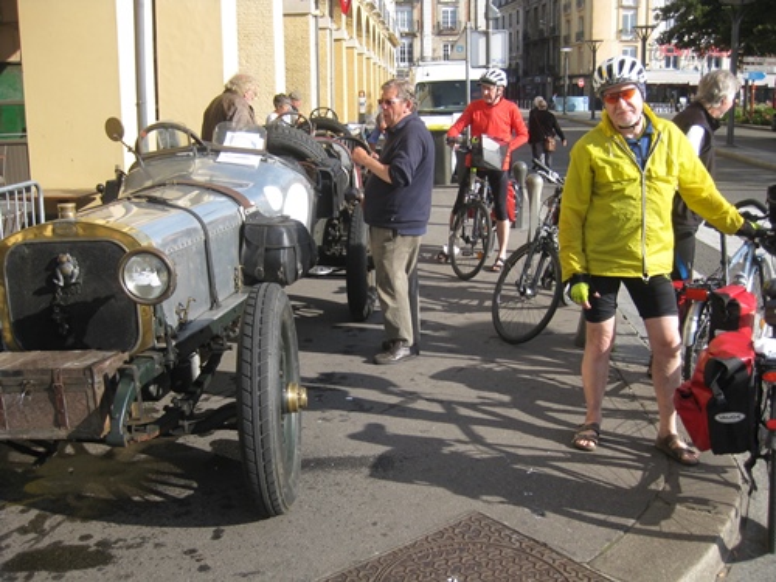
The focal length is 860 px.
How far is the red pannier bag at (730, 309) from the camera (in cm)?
403.9
